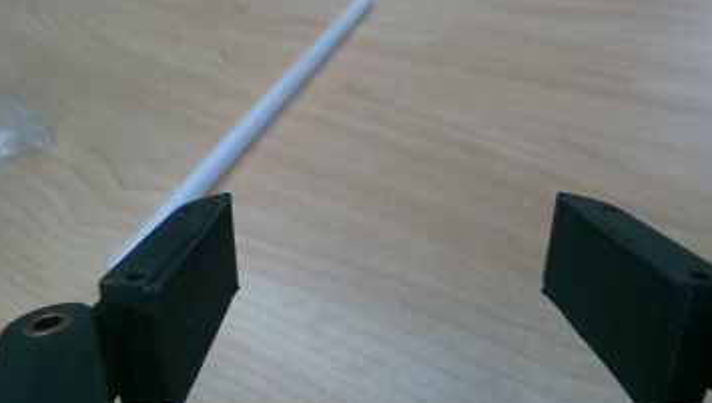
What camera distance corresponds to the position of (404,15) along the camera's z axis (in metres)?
0.28

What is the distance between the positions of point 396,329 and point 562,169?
10.5 centimetres

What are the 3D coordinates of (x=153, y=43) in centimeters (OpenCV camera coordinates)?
(-13.8, -10.8, 29.2)

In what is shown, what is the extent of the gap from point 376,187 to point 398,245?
3.2cm

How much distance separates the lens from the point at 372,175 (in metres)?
0.20

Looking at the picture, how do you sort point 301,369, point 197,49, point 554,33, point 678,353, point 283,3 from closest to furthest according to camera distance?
point 678,353 < point 301,369 < point 554,33 < point 197,49 < point 283,3

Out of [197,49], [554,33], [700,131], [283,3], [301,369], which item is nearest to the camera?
[301,369]

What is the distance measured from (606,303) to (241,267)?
0.14 m

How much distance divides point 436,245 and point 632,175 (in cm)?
9.3

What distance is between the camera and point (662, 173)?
18.7cm

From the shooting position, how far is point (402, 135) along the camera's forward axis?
0.22 meters

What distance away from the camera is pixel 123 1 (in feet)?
1.09

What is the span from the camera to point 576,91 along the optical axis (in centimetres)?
22.3

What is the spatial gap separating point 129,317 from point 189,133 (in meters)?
0.19

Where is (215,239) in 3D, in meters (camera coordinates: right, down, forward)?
(-0.027, 0.007, 0.085)

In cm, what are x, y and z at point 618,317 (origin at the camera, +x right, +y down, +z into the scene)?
(4.7, 2.1, 7.8)

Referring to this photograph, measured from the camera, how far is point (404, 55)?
25.6cm

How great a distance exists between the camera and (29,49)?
12.00 inches

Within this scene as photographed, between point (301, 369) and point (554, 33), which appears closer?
point (301, 369)

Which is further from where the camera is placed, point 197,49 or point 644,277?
point 197,49

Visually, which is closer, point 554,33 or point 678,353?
point 678,353

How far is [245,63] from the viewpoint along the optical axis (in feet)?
0.88

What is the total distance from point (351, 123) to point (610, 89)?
134 mm
